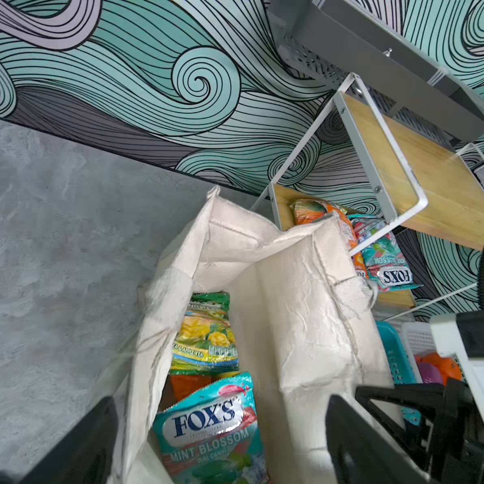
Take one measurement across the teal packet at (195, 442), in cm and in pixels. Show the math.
Real size ≈ 12.0 cm
Opposite edges: (160, 449), (258, 430)
Apparent size = √((258 − 160)² + (449 − 430)²) = 100 px
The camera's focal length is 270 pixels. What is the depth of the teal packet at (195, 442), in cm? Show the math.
Depth = focal length × real size ÷ apparent size = 270 × 12.0 ÷ 100 = 32.4 cm
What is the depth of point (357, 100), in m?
0.373
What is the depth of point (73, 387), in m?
0.372
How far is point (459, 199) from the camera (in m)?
0.374
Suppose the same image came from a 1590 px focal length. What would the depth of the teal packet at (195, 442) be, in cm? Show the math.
Depth = focal length × real size ÷ apparent size = 1590 × 12.0 ÷ 100 = 190.8 cm
